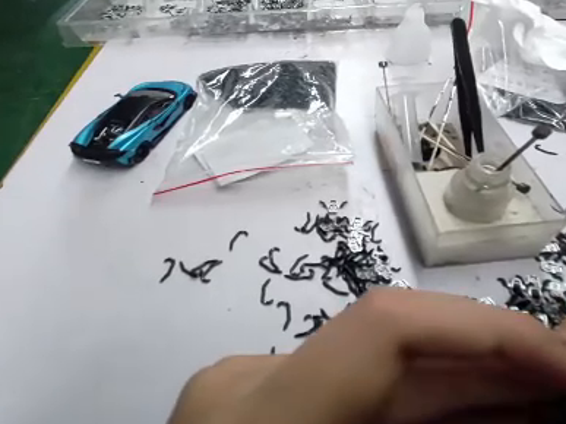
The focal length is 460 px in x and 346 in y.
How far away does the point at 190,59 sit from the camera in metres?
0.380

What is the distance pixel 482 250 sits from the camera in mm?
229

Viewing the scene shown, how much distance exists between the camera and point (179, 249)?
0.267 metres

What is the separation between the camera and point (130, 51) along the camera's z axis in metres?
0.397

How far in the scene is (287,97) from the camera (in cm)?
31.9

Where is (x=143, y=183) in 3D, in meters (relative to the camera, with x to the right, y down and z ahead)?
(-0.084, -0.024, 0.298)

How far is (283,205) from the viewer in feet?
0.907

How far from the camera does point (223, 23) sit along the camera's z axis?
393 mm

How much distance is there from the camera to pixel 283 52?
0.377m

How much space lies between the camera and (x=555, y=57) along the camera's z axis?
0.864 ft

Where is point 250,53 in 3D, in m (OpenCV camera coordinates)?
(-0.031, -0.178, 0.381)
